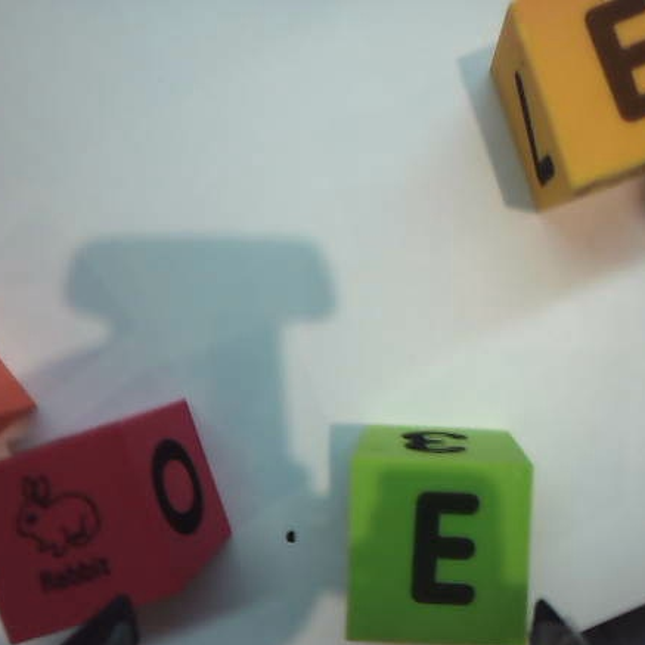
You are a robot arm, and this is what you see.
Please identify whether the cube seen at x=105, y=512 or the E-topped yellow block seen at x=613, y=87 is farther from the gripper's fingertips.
The E-topped yellow block.
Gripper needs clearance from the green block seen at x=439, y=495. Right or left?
Left.
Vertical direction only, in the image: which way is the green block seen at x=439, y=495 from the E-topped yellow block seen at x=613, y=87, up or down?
Down.
